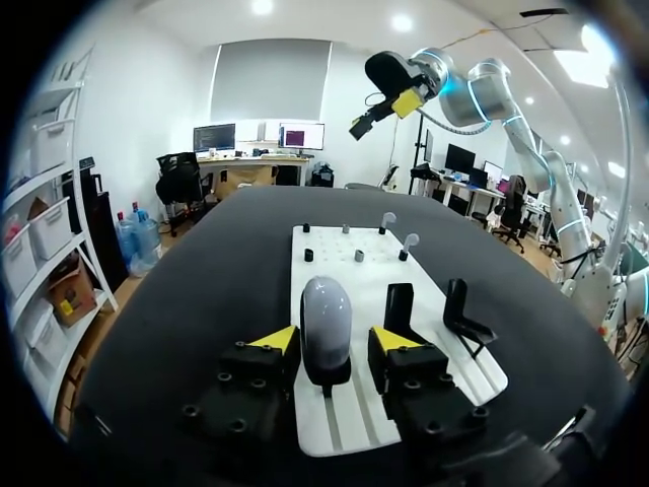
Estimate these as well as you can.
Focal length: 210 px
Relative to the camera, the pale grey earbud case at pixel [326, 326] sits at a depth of 9.7 cm.
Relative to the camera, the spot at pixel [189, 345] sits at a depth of 12.6 cm.
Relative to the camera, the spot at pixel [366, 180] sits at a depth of 290.5 cm.
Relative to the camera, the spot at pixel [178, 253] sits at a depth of 23.9 cm.
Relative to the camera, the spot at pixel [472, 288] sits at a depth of 23.0 cm.
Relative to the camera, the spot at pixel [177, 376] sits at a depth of 9.9 cm.
